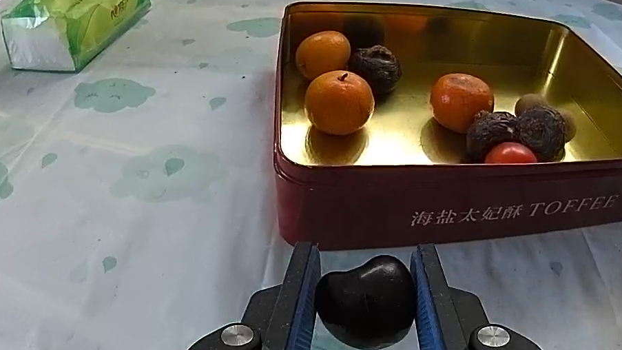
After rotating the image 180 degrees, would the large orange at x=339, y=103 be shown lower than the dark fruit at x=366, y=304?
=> Yes.
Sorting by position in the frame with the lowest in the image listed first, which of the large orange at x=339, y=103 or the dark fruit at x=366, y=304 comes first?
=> The dark fruit.
